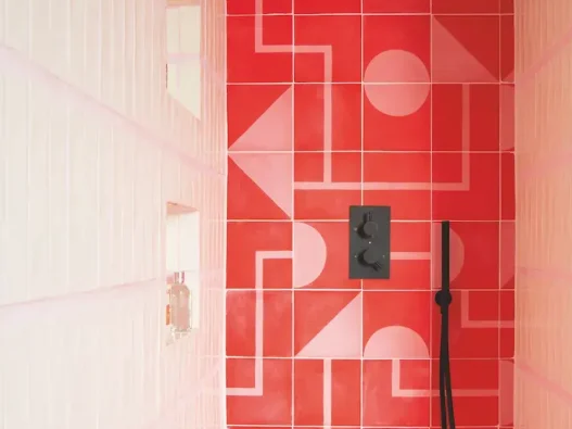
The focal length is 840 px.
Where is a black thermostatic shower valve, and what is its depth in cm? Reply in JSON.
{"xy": [369, 241], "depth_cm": 253.2}
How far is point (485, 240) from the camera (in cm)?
254.5
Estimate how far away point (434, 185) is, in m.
2.54
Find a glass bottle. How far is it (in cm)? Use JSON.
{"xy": [180, 305], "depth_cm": 212.6}
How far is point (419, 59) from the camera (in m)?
2.54
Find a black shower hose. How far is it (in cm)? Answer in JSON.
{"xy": [447, 411], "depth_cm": 255.2}
